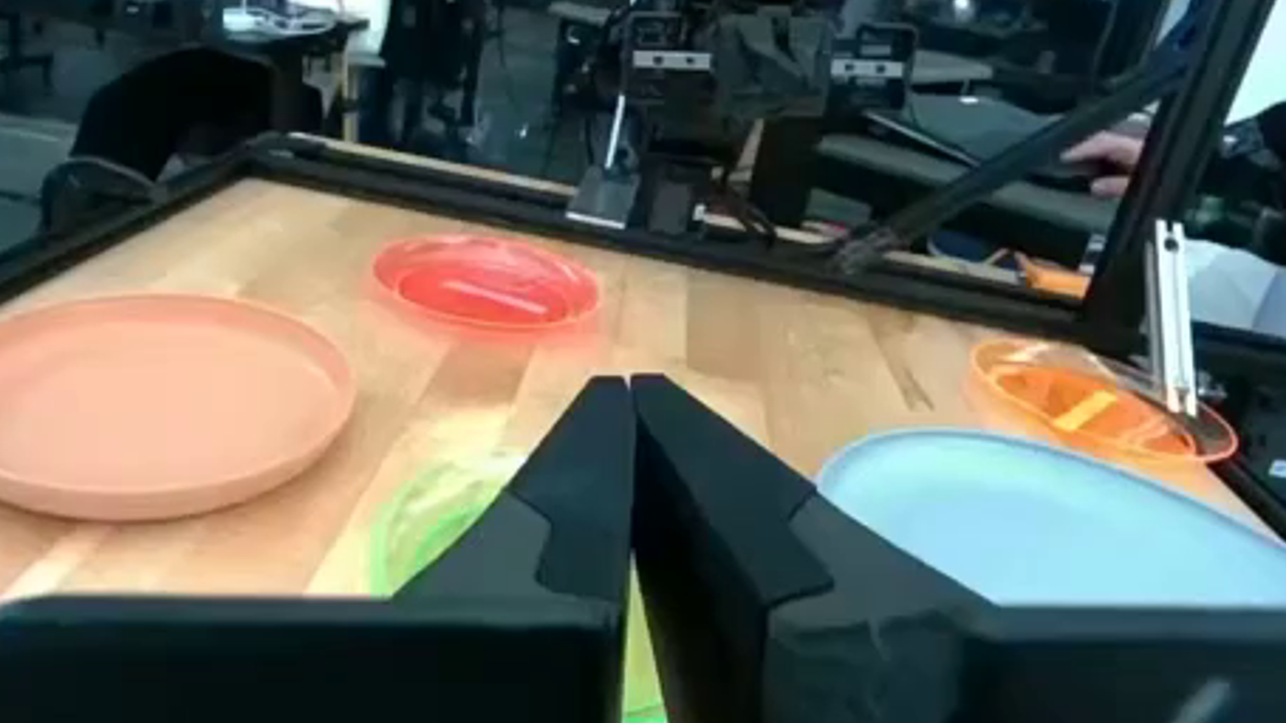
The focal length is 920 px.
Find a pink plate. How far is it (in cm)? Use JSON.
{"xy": [487, 281], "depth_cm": 66.5}
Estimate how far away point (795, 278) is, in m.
0.772
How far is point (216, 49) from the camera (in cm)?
213.3
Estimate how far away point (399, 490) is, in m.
0.417
